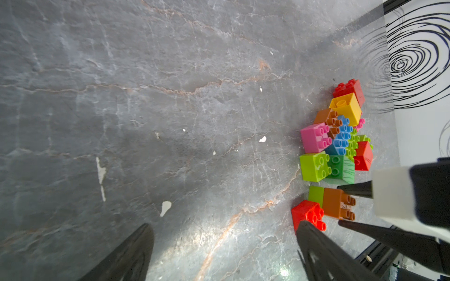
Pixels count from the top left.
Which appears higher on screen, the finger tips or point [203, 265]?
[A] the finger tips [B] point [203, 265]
A
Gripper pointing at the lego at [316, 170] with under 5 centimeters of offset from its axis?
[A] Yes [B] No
B
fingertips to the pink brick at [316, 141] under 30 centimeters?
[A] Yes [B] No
A
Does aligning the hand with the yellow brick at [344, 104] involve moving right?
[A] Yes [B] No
A
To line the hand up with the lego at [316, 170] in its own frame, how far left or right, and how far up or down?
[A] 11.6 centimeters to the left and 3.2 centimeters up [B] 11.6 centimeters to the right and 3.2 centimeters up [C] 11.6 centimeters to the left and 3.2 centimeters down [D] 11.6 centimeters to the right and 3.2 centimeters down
D
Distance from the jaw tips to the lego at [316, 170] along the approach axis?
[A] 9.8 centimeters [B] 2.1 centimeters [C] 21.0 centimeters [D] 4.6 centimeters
A
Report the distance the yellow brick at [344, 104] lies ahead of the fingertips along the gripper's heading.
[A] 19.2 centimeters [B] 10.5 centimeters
A
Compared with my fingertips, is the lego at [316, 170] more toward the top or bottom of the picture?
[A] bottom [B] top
B
